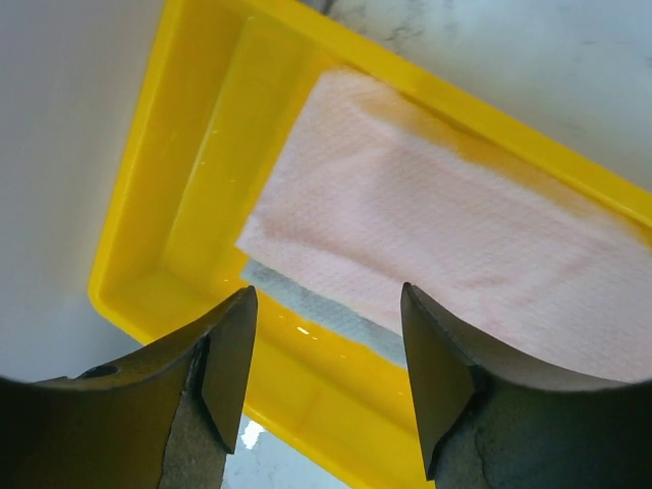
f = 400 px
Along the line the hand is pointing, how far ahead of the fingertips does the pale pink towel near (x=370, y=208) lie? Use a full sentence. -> The fingertips would come level with the pale pink towel near (x=370, y=208) after a forward move of 0.090 m.
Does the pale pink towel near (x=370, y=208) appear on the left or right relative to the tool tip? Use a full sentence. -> Relative to the gripper, the pale pink towel near (x=370, y=208) is on the right.
